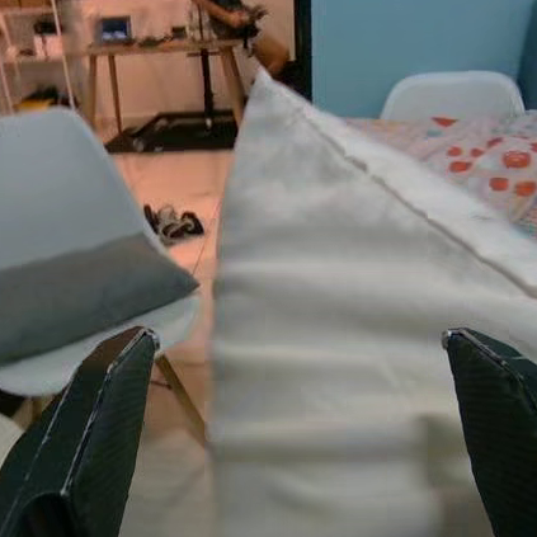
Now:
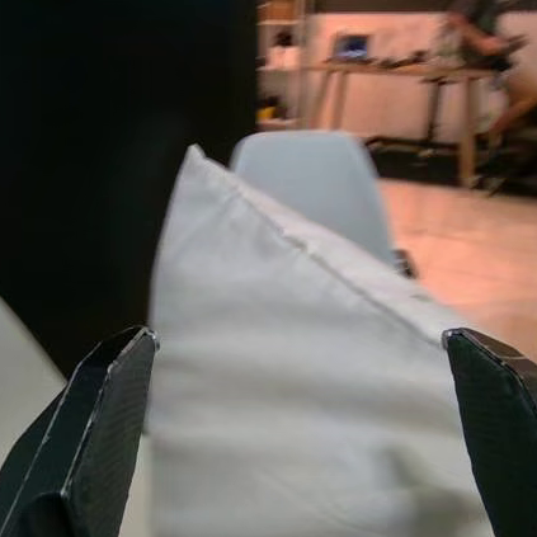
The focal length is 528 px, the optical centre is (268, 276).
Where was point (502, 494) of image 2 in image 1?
on the gripper
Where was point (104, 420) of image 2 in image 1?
on the gripper
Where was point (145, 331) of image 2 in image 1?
on the gripper
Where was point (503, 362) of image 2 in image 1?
on the gripper
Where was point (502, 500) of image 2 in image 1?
on the gripper
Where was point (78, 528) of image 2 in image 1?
on the gripper
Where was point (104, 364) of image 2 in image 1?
on the gripper
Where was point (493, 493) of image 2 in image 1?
on the gripper
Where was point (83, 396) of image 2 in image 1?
on the gripper
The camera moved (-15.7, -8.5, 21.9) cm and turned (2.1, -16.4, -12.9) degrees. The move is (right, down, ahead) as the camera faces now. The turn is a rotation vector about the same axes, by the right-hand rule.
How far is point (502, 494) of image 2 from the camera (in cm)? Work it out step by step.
Same point in image 1: it moves with the camera, so can't triangulate
Depth: about 8.7 cm
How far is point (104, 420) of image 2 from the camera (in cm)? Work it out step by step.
Same point in image 1: it moves with the camera, so can't triangulate
Depth: about 8.0 cm
